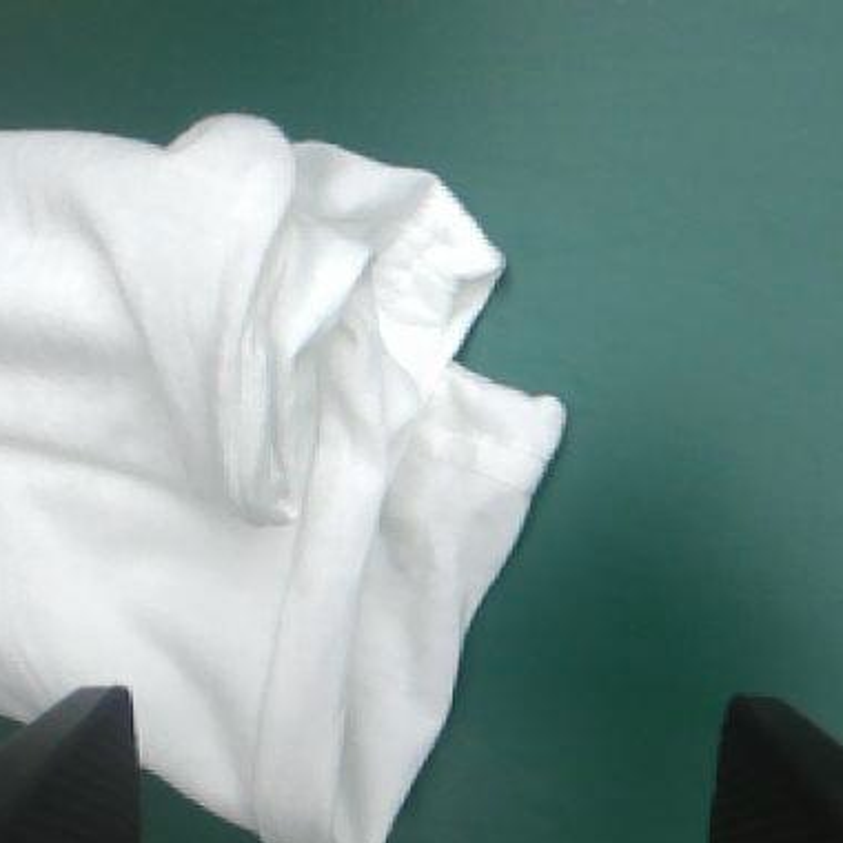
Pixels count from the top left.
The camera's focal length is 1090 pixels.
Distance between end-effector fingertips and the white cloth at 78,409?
129 mm
